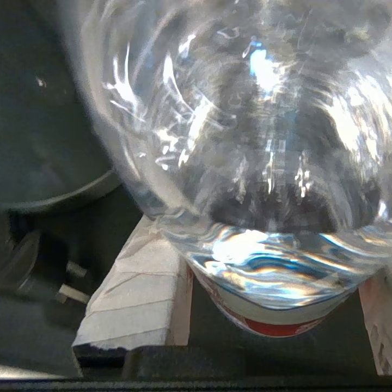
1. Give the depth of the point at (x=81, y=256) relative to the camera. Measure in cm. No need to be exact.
Roughly 22 centimeters.
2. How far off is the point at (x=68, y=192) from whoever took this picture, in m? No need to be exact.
Roughly 0.22 meters.
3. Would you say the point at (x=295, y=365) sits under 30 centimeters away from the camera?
yes
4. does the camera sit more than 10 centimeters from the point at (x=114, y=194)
yes
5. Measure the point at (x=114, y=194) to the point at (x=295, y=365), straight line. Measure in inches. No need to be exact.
Best guess: 6 inches.
